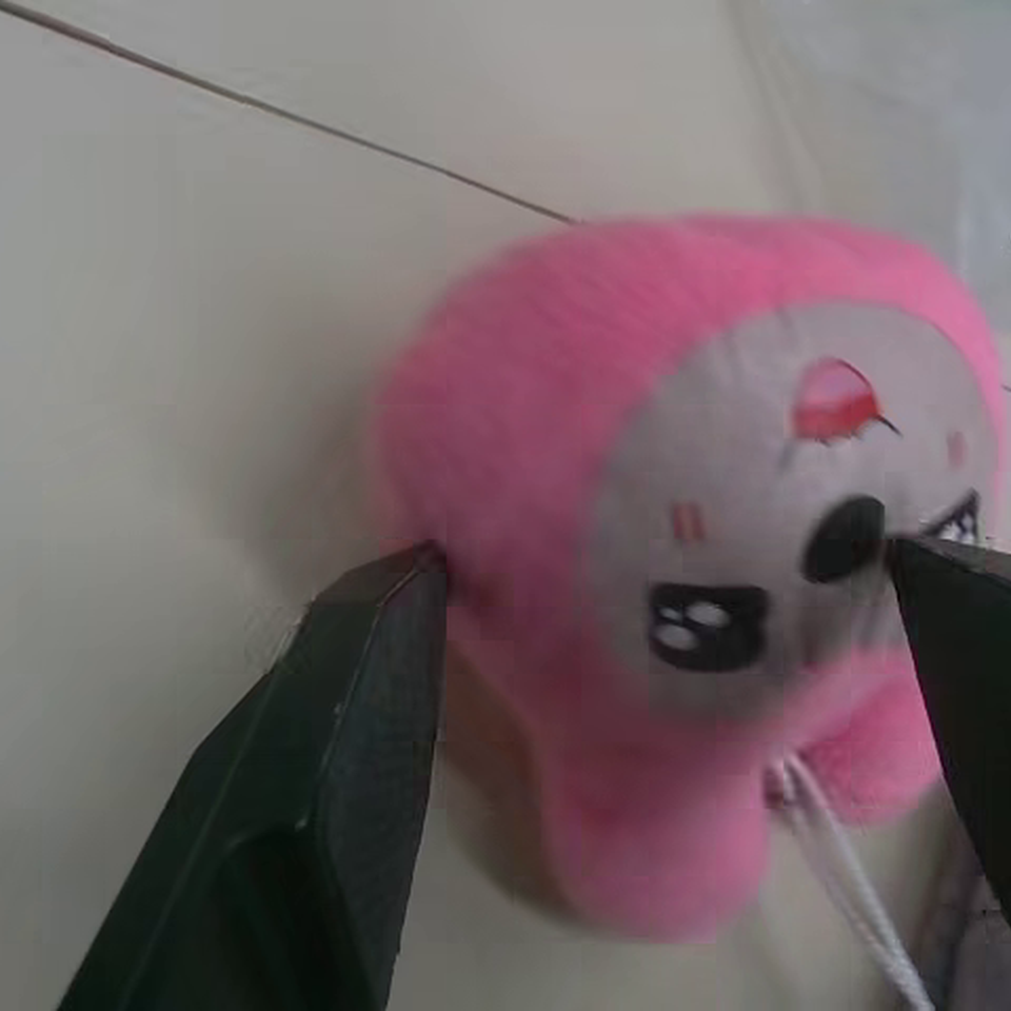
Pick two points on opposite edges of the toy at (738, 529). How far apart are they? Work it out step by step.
True size ≈ 7.7 cm
Edge pixels: (465, 656), (1002, 407)
Size in the image = √((1002 - 465)² + (656 - 407)²) = 592 px
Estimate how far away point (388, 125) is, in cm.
14.2
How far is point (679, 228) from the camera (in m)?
0.10
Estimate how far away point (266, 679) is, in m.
0.07
